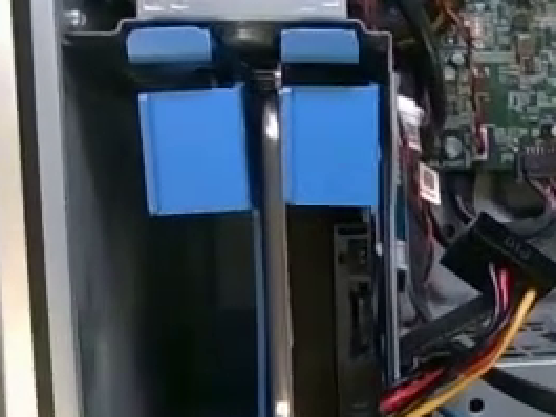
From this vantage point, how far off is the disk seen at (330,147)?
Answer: 7.3 inches
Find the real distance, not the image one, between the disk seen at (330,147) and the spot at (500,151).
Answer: 6.0 inches
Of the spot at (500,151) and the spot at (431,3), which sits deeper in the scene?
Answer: The spot at (500,151)
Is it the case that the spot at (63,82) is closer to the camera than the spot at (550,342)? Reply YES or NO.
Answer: YES
